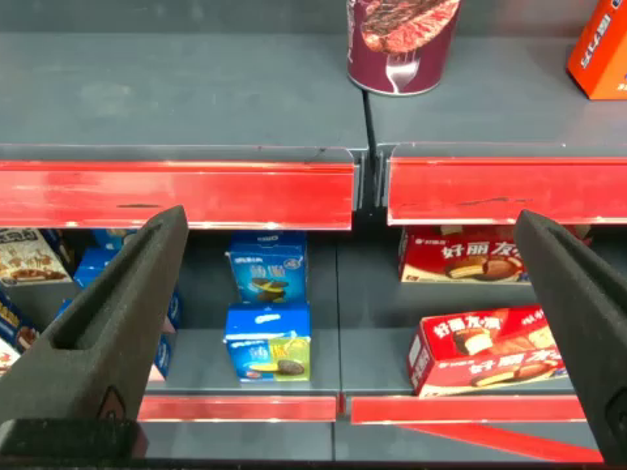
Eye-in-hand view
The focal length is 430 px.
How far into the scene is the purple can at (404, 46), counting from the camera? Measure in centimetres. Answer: About 24.3 centimeters.
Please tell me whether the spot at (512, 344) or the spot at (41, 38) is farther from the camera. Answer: The spot at (512, 344).
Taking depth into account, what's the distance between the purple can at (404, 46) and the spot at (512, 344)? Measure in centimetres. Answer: About 36.4 centimeters.
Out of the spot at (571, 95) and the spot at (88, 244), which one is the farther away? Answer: The spot at (88, 244).
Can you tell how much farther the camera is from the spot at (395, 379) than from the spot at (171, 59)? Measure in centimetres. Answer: About 25.5 centimeters.
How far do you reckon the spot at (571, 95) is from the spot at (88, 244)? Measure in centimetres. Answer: About 64.2 centimeters.
